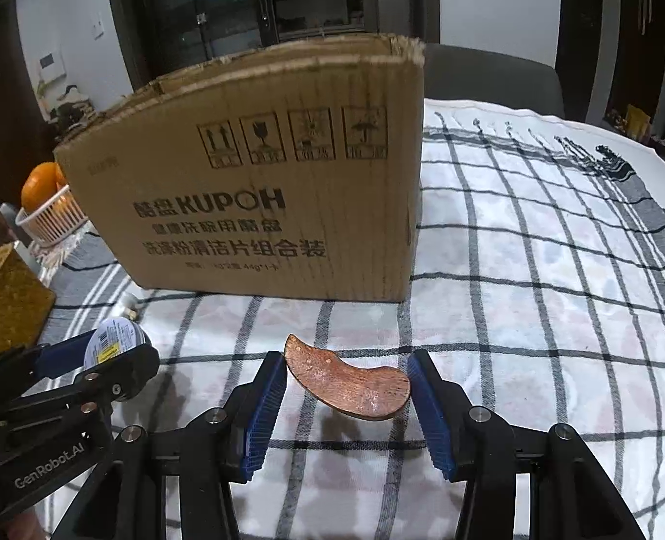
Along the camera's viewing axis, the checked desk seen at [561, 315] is 0.168 m out.
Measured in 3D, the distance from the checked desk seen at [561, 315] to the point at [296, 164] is 0.200 m.
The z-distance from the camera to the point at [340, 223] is 0.146 m.
